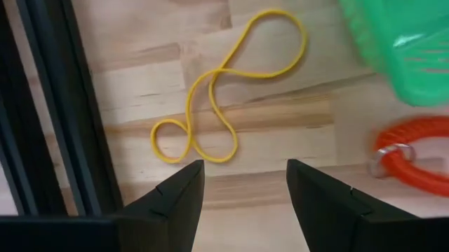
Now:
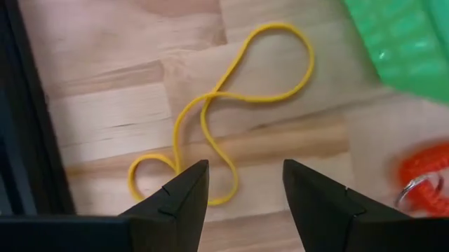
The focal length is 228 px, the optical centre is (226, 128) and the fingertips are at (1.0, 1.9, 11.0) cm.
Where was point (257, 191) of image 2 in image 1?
[254, 154]
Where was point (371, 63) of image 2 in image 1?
[356, 44]
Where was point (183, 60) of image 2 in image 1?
[196, 41]
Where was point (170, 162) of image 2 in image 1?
[183, 126]
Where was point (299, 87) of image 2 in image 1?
[292, 66]
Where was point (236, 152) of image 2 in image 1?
[236, 120]
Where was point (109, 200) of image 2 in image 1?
[138, 154]
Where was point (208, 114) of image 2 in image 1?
[214, 87]
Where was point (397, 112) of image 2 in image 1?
[378, 90]
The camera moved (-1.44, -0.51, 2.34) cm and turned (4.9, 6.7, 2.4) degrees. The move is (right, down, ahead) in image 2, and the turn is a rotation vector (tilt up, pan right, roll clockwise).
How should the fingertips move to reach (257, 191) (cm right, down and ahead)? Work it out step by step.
In image 1: (254, 154)
Lens distortion: small
Without the rotation = (254, 154) rotated by (-4.9, -6.7, -2.4) degrees = (229, 173)
Parallax in x = 229 − 257 = -28 px
Pixels from centre = 229 − 226 = 3 px
Depth = (focal length × move right − pixels from centre × move ahead) ÷ parallax = (228 × (-1.44) − 3 × 2.34) ÷ (-28) = (-328.32 − 7.02) ÷ (-28) = -335.34 ÷ (-28) = 12.0 cm
Right of the camera = (x − centre x) × depth ÷ focal length = (257 − 226) × 12.0 ÷ 228 = 1.6 cm
Down from the camera = (y − centre y) × depth ÷ focal length = (191 − 128) × 12.0 ÷ 228 = 3.3 cm
From the fingertips = (right, down, depth) − fingertips = (1.6, 3.3, 12.0) − (1.0, 1.9, 11.0) = (0.6, 1.4, 1.0) cm
Would the fingertips close on that exact spot? maybe
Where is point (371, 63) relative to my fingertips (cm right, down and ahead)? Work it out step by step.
In image 1: (356, 44)
Lens distortion: small
Without the rotation = (356, 44) rotated by (-4.9, -6.7, -2.4) degrees = (317, 65)
Parallax in x = 317 − 371 = -54 px
Pixels from centre = 317 − 226 = 91 px
Depth = (focal length × move right − pixels from centre × move ahead) ÷ parallax = (228 × (-1.44) − 91 × 2.34) ÷ (-54) = (-328.32 − 212.94) ÷ (-54) = -541.26 ÷ (-54) = 10.0 cm
Right of the camera = (x − centre x) × depth ÷ focal length = (371 − 226) × 10.0 ÷ 228 = 6.4 cm
Down from the camera = (y − centre y) × depth ÷ focal length = (63 − 128) × 10.0 ÷ 228 = -2.9 cm
From the fingertips = (right, down, depth) − fingertips = (6.4, -2.9, 10.0) − (1.0, 1.9, 11.0) = (5.4, -4.8, -1.0) cm
Would the fingertips close on that exact spot? no
